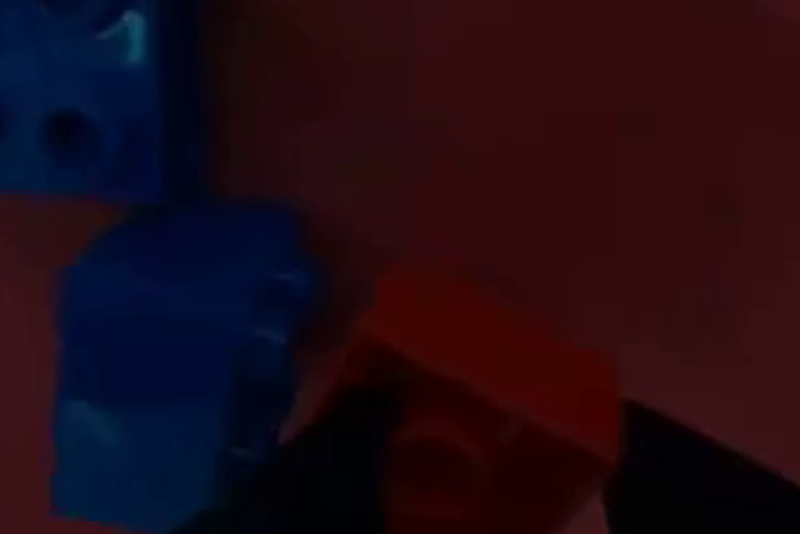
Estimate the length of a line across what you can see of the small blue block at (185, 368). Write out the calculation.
True size ≈ 2.8 cm
Opposite edges: (61, 361), (298, 376)
Apparent size = √((298 − 61)² + (376 − 361)²) = 237 px
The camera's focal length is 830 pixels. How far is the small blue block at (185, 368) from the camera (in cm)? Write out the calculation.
Distance from the camera = focal length × true size ÷ apparent size = 830 × 2.8 ÷ 237 = 9.8 cm
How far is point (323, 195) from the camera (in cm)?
11.5
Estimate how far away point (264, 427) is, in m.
0.102
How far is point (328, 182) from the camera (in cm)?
11.4
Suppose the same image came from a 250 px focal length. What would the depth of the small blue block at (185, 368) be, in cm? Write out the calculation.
Distance from the camera = focal length × true size ÷ apparent size = 250 × 2.8 ÷ 237 = 3.0 cm
